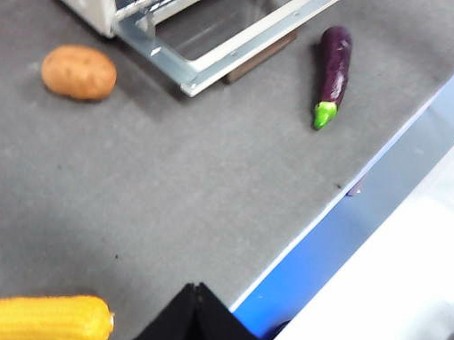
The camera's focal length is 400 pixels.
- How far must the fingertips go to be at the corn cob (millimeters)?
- 272 millimetres.
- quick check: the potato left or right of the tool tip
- My answer: left.
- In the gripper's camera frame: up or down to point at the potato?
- Should be up.
